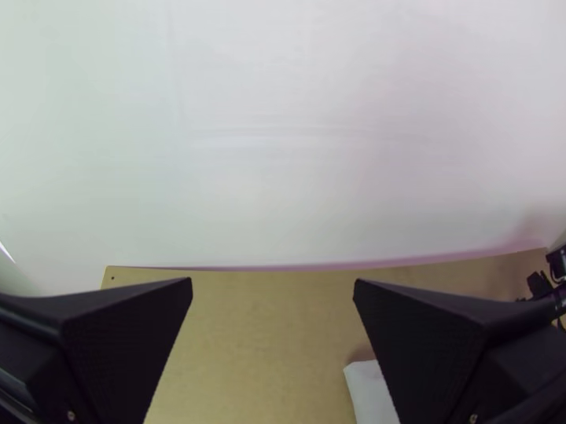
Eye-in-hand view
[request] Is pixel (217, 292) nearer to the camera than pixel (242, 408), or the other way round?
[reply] Pixel (242, 408).
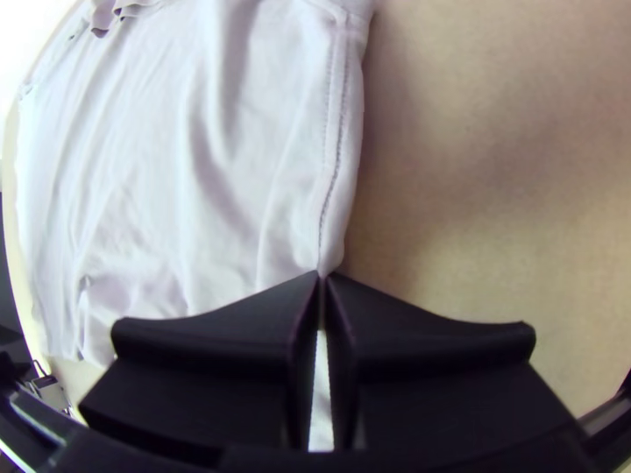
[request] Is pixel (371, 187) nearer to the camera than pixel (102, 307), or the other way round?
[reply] Pixel (371, 187).
